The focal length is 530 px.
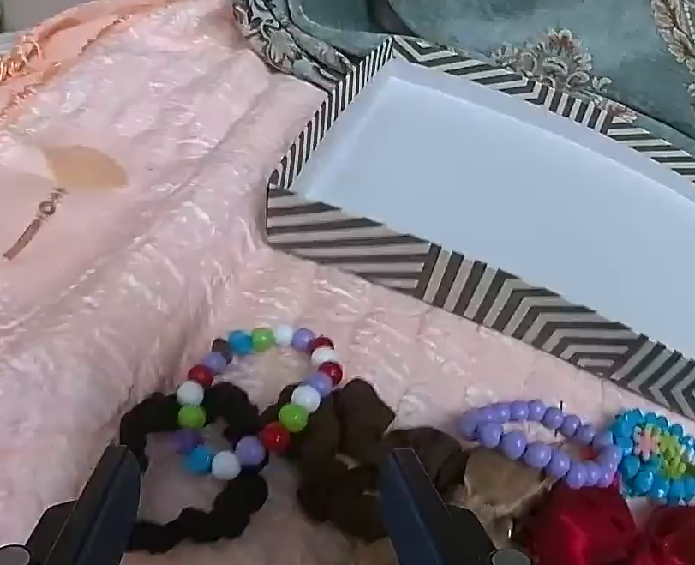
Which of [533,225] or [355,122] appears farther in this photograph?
[355,122]

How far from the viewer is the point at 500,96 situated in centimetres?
37.3

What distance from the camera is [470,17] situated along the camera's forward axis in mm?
418

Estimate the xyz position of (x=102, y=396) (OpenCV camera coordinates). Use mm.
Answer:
(-82, 38, 161)

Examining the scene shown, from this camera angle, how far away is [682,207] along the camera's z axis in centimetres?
35.6

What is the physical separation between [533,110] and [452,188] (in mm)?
125

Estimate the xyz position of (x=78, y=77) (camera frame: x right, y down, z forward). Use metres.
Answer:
(-0.194, -0.161, 0.341)

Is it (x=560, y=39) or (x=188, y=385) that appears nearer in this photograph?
(x=188, y=385)

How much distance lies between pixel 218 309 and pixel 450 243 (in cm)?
12.8

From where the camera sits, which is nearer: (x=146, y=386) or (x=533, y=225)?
(x=146, y=386)

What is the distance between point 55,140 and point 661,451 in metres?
0.38

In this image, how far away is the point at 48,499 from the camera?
139 millimetres

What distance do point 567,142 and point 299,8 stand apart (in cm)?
23.7

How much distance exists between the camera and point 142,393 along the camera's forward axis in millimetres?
171

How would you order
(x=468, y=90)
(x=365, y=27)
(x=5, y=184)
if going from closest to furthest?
(x=5, y=184)
(x=468, y=90)
(x=365, y=27)

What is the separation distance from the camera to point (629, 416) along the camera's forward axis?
206 mm

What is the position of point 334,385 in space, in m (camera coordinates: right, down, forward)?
(-0.004, 0.037, 0.188)

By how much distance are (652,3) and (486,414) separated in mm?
413

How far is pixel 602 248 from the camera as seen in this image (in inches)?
11.83

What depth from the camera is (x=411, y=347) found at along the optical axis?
22.5 centimetres

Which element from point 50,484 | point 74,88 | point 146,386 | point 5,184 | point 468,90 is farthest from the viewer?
point 468,90

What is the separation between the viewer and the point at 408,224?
0.924 ft

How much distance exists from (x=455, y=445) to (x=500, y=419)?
0.04 m
